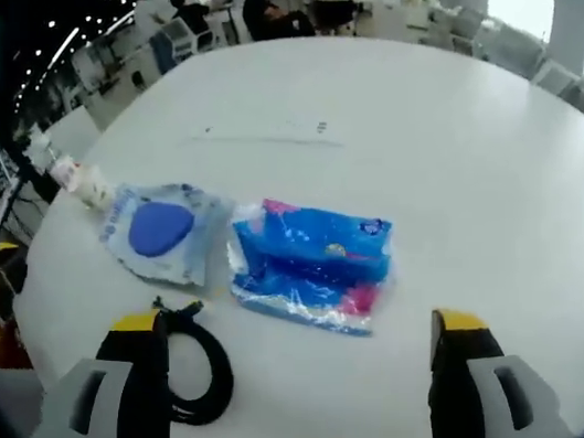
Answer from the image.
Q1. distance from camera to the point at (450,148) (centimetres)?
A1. 25.9 centimetres

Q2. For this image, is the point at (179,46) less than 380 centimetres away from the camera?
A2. yes

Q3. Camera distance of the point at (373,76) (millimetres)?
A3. 397 millimetres

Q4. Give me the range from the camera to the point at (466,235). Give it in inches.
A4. 7.6 inches

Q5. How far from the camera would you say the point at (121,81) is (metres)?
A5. 3.325 metres

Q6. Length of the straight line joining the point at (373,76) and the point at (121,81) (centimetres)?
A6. 545.5 centimetres

